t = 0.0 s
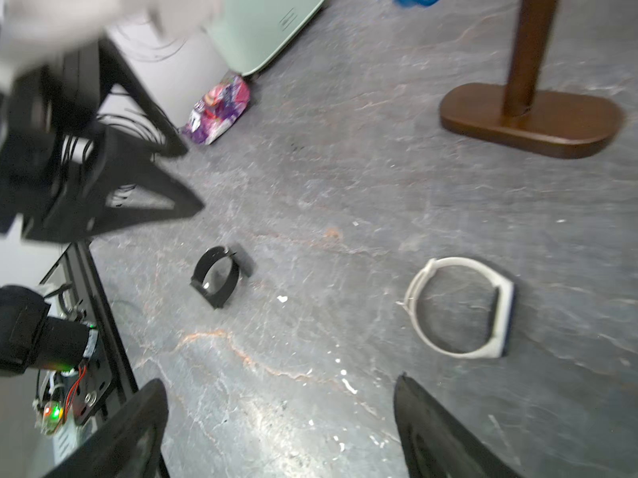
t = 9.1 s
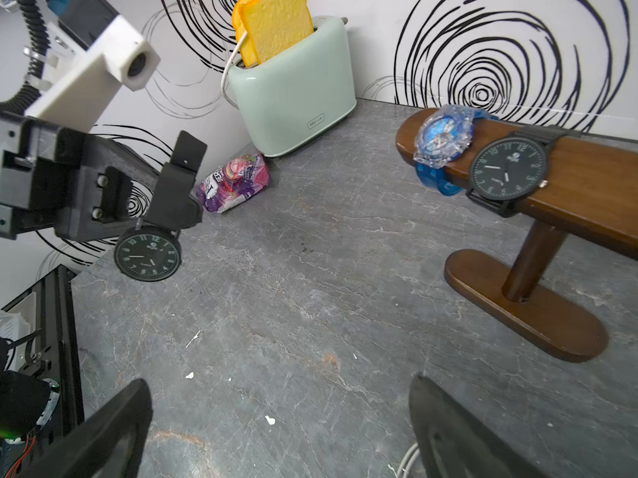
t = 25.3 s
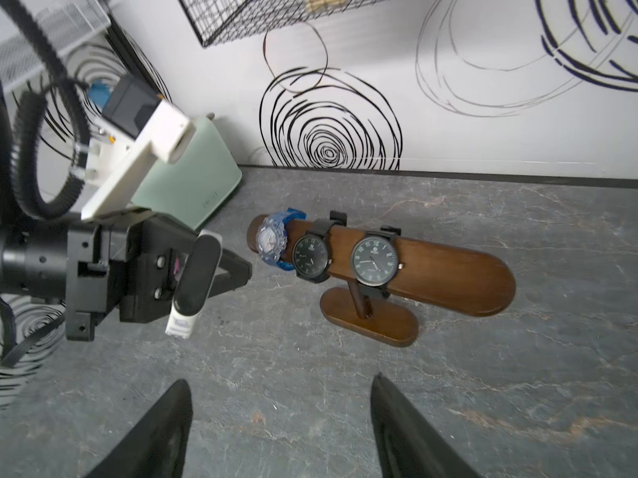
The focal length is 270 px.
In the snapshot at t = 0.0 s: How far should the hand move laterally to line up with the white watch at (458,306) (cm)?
right 13.1 cm
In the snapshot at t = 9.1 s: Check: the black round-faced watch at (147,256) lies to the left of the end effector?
yep
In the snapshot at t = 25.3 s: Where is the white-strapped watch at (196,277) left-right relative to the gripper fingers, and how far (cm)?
left 5.1 cm
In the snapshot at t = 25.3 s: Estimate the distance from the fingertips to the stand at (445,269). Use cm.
17.0 cm
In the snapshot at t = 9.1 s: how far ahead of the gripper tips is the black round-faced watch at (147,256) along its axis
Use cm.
9.1 cm
